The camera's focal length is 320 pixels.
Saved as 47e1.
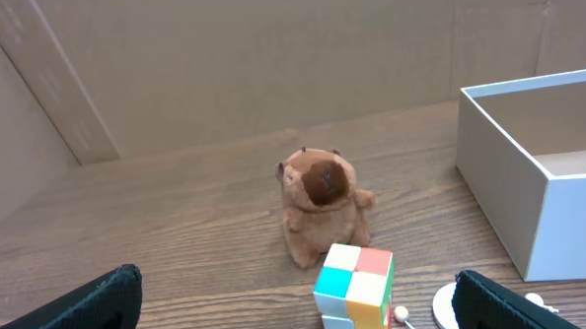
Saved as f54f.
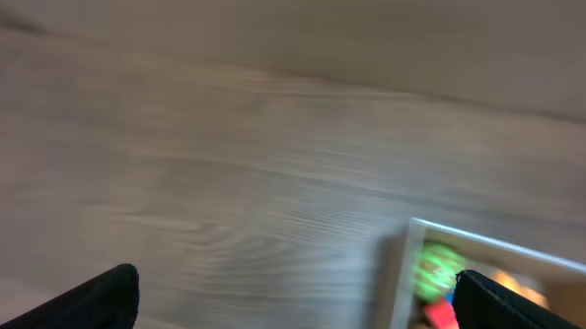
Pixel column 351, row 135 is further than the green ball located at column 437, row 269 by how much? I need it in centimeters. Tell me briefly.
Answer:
by 13.2 centimetres
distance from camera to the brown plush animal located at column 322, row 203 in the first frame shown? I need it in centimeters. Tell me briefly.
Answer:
I'd estimate 27.5 centimetres.
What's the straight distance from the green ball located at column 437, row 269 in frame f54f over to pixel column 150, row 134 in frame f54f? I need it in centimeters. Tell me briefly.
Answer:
~41.7 centimetres
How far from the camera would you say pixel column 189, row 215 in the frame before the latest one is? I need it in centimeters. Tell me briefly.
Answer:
Estimated at 44.1 centimetres.
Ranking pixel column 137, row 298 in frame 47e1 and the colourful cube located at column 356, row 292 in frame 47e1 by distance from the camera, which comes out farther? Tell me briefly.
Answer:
It would be the colourful cube located at column 356, row 292 in frame 47e1.
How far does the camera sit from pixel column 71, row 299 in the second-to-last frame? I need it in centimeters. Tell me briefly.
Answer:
7.1 centimetres from the camera.
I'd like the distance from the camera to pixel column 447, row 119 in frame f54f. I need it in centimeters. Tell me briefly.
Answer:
46.4 centimetres or so.
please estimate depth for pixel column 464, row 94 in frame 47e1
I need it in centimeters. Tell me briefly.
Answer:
Roughly 34.3 centimetres.
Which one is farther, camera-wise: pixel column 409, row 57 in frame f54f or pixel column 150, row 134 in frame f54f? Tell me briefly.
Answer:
I think pixel column 150, row 134 in frame f54f.
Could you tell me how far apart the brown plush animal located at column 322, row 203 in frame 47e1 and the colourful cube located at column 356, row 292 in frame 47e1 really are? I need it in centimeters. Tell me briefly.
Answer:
8.0 centimetres or so.
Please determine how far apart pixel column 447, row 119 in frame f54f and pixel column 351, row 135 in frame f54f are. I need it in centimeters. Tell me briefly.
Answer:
14.4 centimetres
